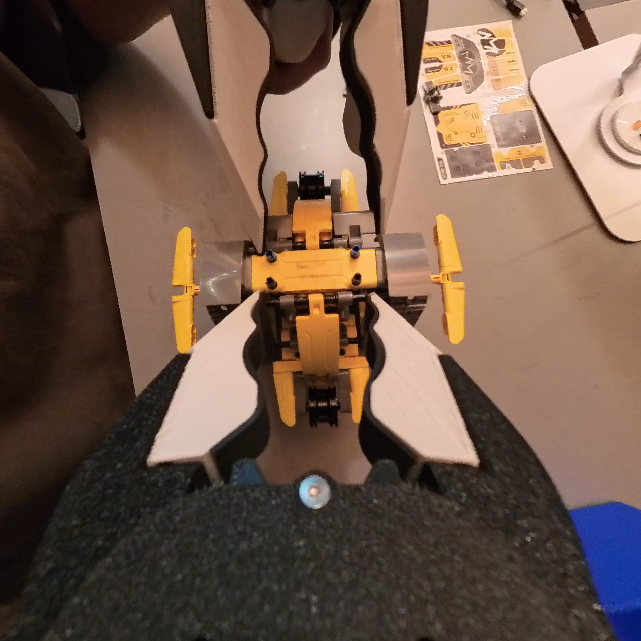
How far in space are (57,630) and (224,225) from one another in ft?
0.964

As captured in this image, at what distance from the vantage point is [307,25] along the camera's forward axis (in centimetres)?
13.4

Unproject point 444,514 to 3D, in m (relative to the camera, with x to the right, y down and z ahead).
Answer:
(0.022, 0.035, 0.049)

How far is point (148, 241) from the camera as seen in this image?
282 mm

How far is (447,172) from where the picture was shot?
297mm

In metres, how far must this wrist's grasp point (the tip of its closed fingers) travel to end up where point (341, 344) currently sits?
0.046

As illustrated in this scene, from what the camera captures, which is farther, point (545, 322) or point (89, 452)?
point (545, 322)

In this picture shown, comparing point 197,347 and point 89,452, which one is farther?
point 89,452

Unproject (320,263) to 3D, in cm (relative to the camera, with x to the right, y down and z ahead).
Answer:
(0.0, -3.3, 15.6)

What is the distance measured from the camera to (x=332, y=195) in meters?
0.219

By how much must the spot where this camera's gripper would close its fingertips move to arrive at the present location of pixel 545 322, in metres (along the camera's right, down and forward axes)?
(0.231, 0.016, 0.124)

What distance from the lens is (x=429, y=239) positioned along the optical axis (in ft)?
0.943

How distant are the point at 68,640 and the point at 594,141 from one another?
49.2 cm

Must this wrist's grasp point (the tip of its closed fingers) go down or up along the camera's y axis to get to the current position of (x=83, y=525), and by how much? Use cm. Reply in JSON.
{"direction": "down", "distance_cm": 5.3}

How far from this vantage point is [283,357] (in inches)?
7.67

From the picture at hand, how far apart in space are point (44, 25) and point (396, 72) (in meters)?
0.347

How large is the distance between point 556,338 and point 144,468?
35.4cm

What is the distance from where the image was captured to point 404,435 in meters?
0.067

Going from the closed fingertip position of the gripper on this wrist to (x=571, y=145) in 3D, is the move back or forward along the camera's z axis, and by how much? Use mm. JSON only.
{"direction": "forward", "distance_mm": 145}

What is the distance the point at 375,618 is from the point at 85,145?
1.424 feet

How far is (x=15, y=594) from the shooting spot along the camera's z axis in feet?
0.933

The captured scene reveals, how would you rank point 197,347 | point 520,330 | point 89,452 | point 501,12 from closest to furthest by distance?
1. point 197,347
2. point 89,452
3. point 520,330
4. point 501,12

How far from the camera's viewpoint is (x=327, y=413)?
0.637 ft

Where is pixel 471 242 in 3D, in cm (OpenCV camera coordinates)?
(16.2, -8.4, 28.7)

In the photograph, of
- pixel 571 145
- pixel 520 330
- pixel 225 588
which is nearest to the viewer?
pixel 225 588

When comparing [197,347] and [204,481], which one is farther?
[197,347]

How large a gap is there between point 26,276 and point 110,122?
0.210 metres
